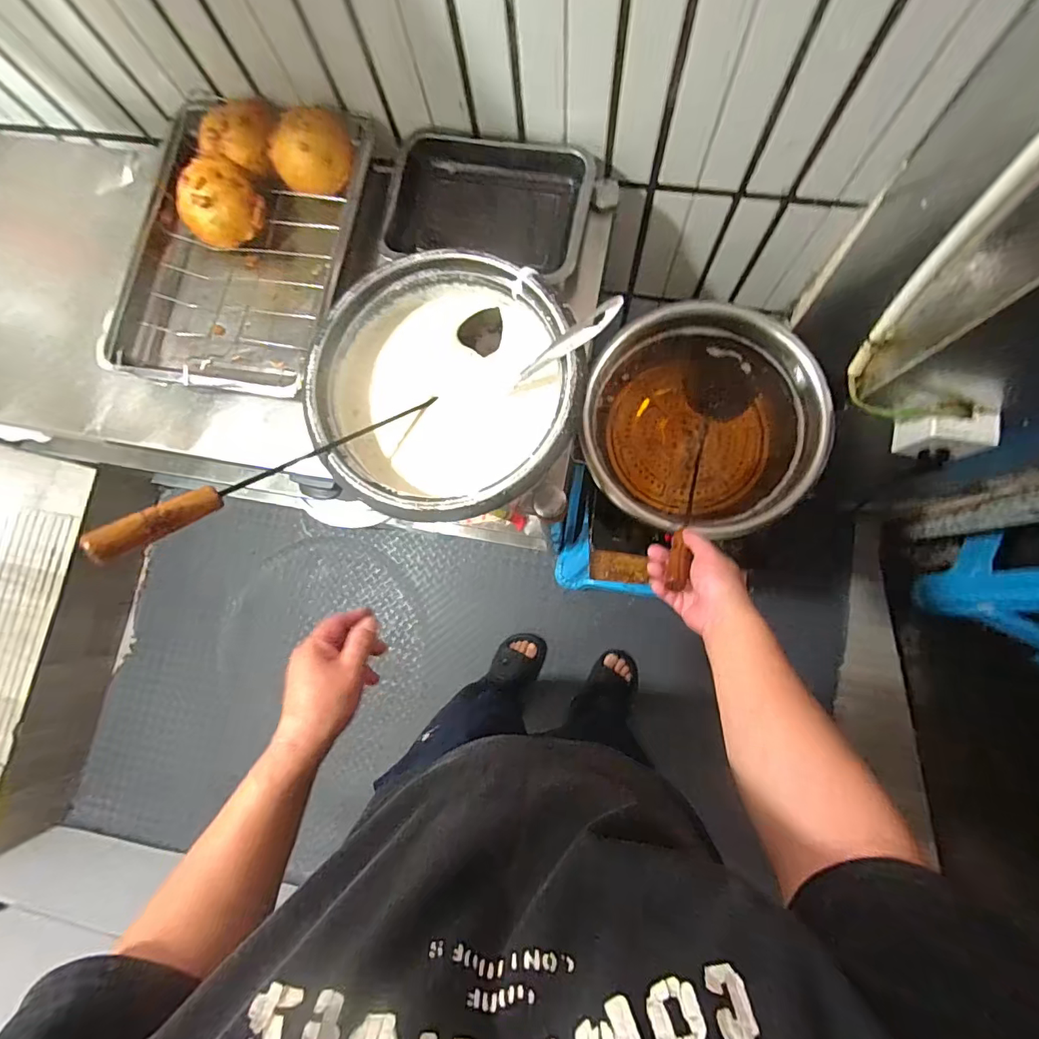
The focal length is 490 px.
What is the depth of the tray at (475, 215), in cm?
63.2
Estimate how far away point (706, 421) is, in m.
0.70
